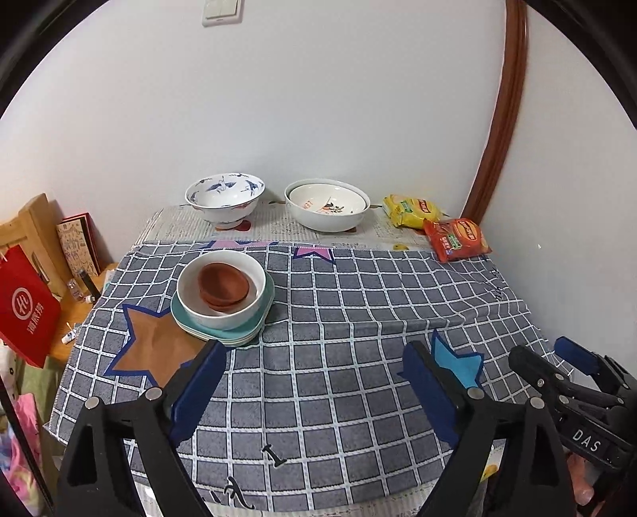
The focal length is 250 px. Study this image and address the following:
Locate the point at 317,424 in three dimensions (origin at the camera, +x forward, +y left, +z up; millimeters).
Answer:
(252, -3, -174)

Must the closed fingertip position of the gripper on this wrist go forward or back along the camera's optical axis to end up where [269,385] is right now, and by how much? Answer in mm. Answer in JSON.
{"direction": "forward", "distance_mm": 153}

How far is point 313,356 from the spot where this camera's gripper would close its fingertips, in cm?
20.3

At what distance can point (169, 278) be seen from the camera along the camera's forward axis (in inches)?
14.44

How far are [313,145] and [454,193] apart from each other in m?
0.49

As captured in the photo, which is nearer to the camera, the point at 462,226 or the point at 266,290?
the point at 266,290

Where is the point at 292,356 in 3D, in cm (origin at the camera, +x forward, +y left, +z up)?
(31.4, 2.9, -10.6)

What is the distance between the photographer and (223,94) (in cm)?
42.4

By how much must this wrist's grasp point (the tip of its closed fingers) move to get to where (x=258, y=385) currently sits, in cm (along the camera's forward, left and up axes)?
(14.4, 6.9, -9.9)

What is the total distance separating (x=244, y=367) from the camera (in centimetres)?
29.1

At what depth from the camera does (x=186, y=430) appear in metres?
0.07

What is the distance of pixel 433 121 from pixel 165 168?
738 millimetres

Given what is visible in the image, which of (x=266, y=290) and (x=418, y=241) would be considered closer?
(x=266, y=290)

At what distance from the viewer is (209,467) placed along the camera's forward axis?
193 mm

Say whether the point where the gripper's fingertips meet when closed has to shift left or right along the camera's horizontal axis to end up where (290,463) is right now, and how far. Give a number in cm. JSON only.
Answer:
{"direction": "left", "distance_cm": 2.6}

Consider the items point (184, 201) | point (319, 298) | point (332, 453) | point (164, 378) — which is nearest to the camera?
point (332, 453)

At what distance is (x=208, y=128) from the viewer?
47.1 centimetres

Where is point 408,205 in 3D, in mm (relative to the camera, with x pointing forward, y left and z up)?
(587, -243, 186)

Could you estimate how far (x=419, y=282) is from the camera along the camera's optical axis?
45.5 cm

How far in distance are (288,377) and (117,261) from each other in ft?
2.52

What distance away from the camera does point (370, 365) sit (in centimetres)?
32.0

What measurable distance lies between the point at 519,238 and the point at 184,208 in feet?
3.15

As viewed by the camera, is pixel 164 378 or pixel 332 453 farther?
pixel 164 378

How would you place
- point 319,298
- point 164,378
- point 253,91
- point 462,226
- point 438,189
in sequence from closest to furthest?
point 164,378 → point 319,298 → point 253,91 → point 462,226 → point 438,189

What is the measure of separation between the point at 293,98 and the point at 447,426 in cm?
62.1

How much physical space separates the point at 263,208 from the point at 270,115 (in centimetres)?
23.9

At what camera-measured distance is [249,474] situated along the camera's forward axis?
0.644 feet
